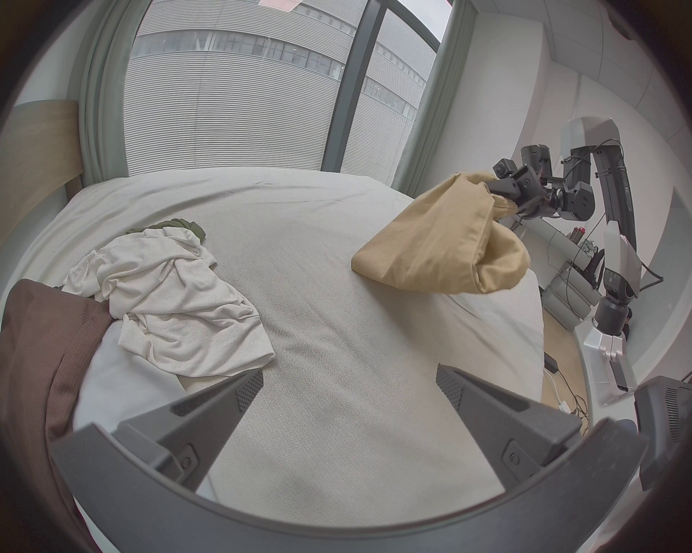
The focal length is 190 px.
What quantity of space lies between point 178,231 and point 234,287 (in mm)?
145

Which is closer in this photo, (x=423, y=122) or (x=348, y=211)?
(x=348, y=211)

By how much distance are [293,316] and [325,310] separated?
0.146 ft

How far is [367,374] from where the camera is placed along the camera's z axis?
0.20 m

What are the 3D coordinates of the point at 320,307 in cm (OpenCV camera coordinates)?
(-3.5, 4.3, 25.6)

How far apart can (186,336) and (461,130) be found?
231.0cm

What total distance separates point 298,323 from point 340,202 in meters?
0.53

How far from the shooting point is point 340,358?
20.4 cm

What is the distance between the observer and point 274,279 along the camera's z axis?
27.3 cm

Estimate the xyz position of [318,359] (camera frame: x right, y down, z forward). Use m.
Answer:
(-0.030, 0.092, 0.196)

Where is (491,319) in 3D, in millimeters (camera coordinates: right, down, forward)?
(309, 92, 326)

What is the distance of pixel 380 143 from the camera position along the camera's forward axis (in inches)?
54.86

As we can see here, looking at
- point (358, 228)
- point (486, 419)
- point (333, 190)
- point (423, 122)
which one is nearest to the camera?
point (486, 419)

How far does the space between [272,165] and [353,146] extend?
0.64 metres

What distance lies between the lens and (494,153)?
1.23 metres

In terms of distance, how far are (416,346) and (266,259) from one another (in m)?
0.28

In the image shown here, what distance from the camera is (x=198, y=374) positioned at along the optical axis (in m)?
0.14

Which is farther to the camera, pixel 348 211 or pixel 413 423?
pixel 348 211

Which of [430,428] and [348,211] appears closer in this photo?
[430,428]

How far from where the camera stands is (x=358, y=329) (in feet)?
0.80

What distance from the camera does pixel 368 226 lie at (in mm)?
522

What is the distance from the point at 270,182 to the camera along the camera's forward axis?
2.218 feet

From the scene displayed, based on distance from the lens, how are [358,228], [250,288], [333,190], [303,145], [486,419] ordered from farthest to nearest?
1. [303,145]
2. [333,190]
3. [358,228]
4. [250,288]
5. [486,419]
